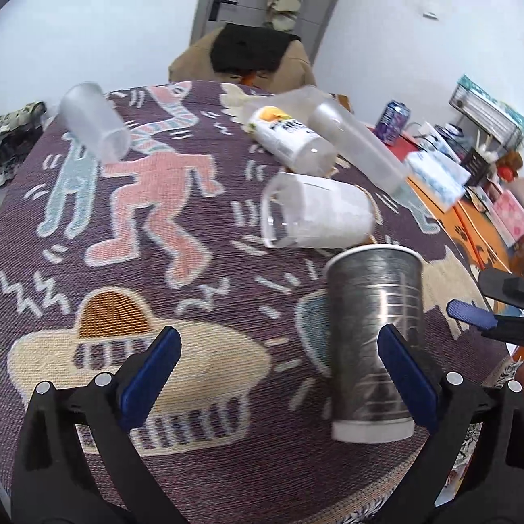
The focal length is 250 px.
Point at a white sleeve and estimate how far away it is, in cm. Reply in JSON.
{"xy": [315, 211], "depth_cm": 19.8}
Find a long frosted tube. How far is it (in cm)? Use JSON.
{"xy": [359, 145], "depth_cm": 36.1}
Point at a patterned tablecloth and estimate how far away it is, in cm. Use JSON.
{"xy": [198, 262], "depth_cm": 21.4}
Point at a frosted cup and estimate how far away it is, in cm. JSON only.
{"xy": [93, 119], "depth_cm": 22.3}
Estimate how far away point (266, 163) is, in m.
0.33
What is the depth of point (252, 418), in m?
0.15
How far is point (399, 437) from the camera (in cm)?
11.4
